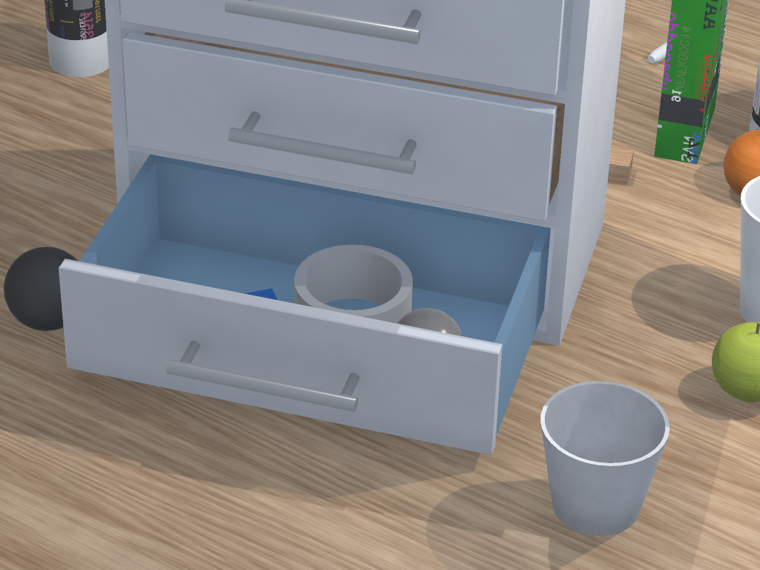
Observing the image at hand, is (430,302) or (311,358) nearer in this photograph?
(311,358)

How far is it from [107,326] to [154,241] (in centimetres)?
17.4

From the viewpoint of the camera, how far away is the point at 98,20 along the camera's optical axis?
207.1 centimetres

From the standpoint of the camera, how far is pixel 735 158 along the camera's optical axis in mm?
1935

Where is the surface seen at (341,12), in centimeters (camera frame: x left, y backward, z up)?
(2.9, -165.7, 20.0)

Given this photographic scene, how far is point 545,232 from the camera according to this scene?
176.2 centimetres

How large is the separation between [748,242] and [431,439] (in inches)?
12.07

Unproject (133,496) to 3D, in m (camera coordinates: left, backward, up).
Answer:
(0.180, -1.651, -0.154)

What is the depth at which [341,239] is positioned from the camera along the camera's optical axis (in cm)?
182.2

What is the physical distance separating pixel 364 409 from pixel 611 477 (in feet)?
0.677

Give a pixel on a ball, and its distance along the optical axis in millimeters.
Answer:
[36,288], 1756 millimeters

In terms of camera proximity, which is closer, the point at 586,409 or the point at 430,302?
the point at 586,409

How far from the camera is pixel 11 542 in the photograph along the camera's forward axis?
5.281 feet

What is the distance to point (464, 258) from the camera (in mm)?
1799

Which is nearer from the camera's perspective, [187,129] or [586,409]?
[586,409]

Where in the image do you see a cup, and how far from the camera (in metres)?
(605, 438), 1.658 metres

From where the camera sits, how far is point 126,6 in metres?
1.708

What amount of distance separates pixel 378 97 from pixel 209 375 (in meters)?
0.244

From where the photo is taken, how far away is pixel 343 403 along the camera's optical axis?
64.47 inches
